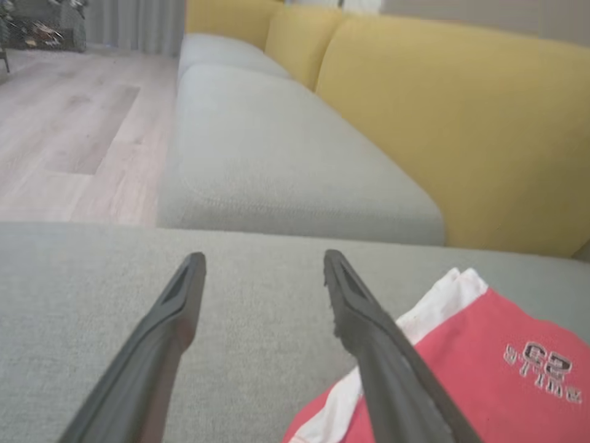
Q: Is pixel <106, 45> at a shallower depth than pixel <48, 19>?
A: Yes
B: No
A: B
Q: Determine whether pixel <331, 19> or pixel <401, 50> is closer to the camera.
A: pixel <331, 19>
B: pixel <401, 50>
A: B
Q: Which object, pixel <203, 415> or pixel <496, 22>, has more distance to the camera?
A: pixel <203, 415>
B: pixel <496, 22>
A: B
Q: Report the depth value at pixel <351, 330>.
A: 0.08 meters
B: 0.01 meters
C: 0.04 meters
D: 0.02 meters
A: A
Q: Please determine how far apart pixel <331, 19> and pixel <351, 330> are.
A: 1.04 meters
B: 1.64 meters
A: B
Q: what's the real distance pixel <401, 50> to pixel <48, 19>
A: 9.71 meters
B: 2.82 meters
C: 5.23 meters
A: B
